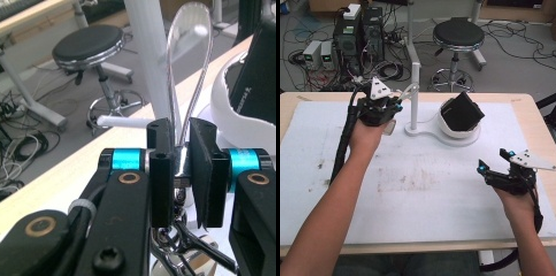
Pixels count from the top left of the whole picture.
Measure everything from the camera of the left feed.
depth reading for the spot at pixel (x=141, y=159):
9.1 centimetres
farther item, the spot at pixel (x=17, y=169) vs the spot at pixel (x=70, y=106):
the spot at pixel (x=70, y=106)
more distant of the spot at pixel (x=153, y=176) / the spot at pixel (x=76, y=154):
the spot at pixel (x=76, y=154)
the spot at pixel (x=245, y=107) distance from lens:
26.4 centimetres
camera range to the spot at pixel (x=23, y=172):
130.6 centimetres
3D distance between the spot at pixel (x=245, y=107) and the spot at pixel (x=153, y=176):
21.8 centimetres
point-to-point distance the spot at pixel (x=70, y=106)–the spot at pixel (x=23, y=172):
54.4 centimetres
